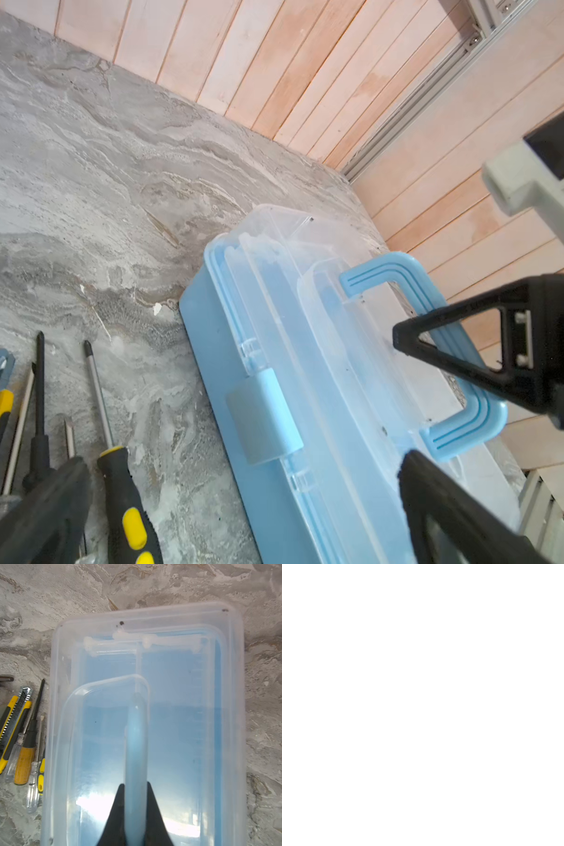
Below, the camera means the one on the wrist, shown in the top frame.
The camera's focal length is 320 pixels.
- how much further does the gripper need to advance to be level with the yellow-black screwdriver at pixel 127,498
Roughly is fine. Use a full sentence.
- For the fingertips to be even with the yellow-black screwdriver at pixel 127,498, the arm must advance 55 millimeters.
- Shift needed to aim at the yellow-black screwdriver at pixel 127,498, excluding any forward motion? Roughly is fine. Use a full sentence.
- The alignment correction needed for the yellow-black screwdriver at pixel 127,498 in the gripper's frame is 67 millimeters to the left and 98 millimeters down.
